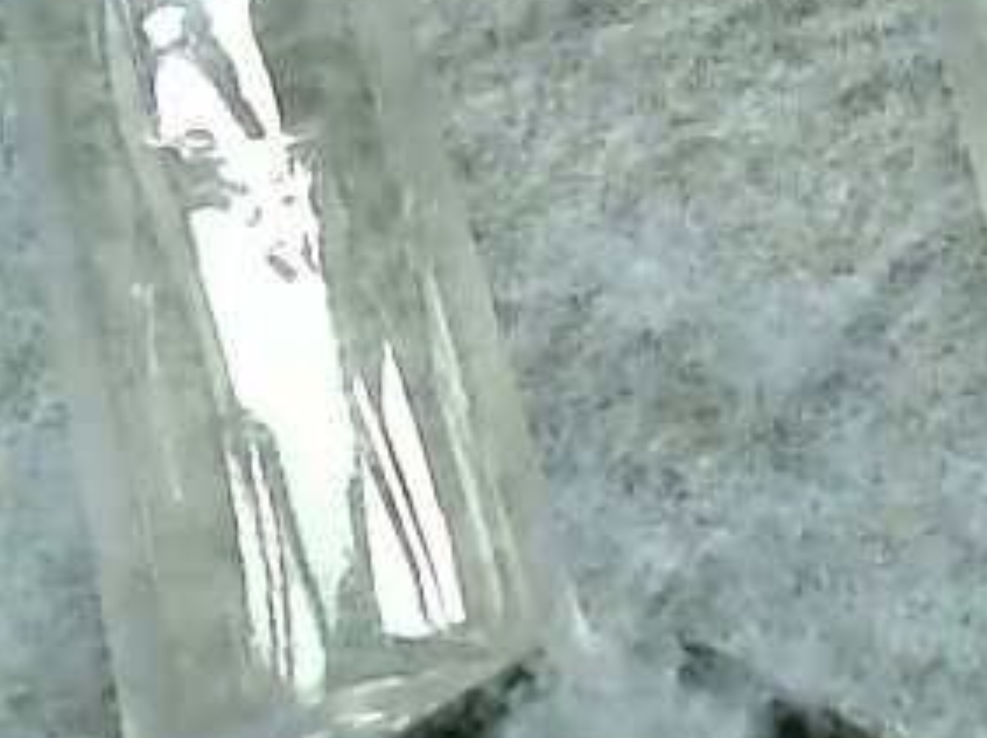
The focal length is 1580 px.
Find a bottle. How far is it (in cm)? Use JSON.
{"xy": [306, 470], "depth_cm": 14.3}
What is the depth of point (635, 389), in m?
0.176
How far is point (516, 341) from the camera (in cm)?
17.9
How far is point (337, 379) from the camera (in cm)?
14.7
